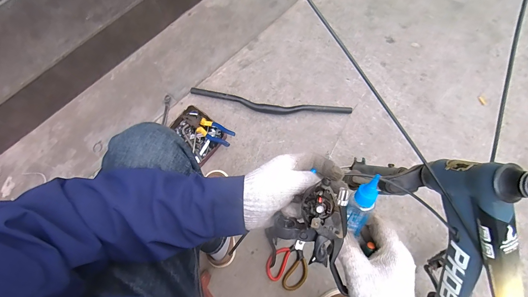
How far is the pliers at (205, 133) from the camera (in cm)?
86.0
